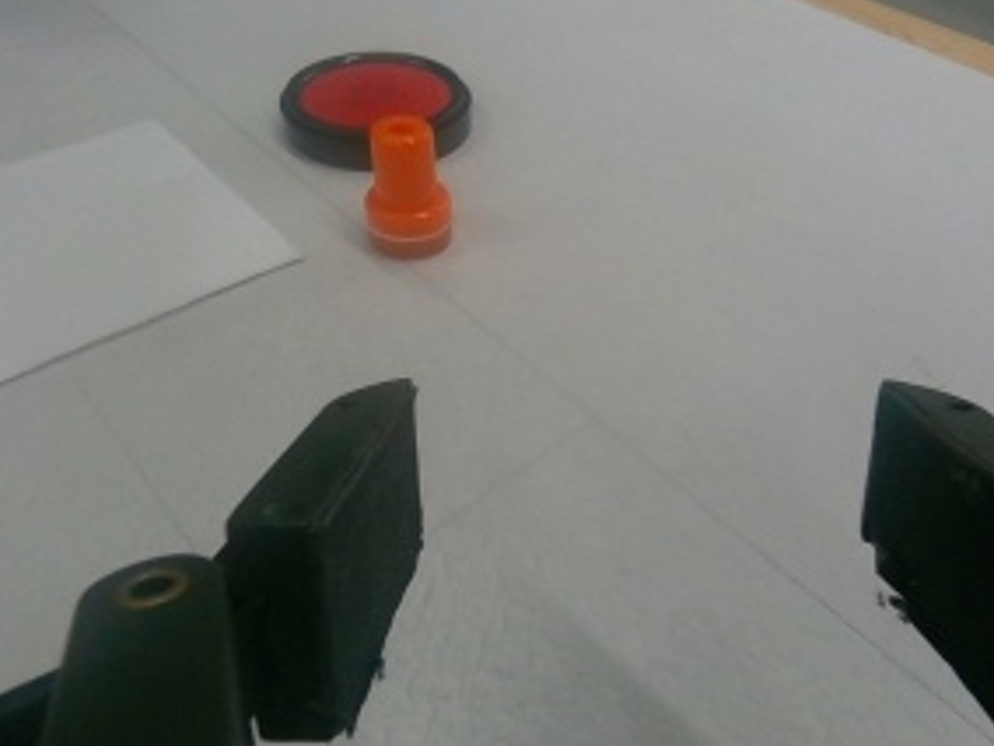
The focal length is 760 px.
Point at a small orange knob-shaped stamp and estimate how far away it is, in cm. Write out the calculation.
Position in the image: (411, 204)
Opposite edges: (407, 117), (407, 257)
Apparent span = 257 - 117 = 140 px
Physical span: about 4.0 cm
Depth = focal length * physical span / apparent span = 760 * 4.0 / 140 = 21.7 cm
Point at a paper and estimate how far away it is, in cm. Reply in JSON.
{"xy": [33, 257], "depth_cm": 22.4}
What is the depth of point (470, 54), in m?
0.338
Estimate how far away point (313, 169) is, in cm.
26.7
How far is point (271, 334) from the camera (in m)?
0.209
